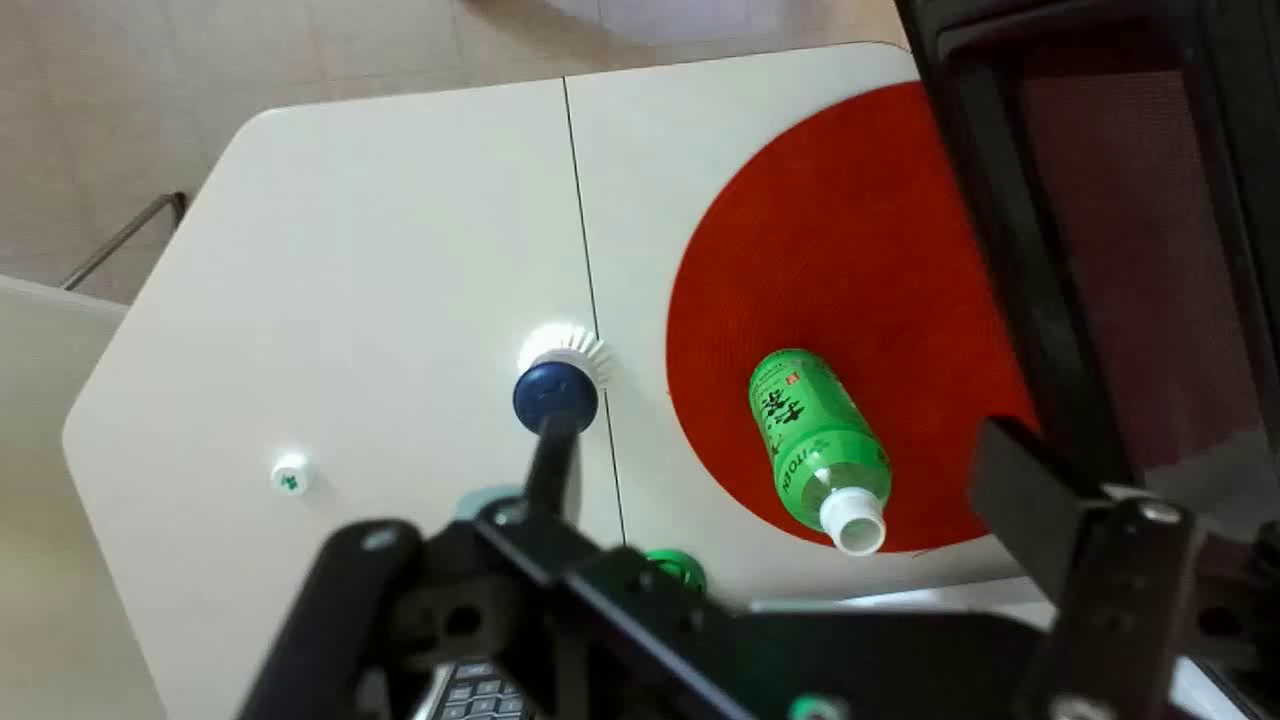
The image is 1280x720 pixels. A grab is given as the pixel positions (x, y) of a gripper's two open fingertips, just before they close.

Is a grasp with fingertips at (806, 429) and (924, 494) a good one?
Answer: No

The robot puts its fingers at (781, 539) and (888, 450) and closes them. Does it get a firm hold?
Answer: Yes

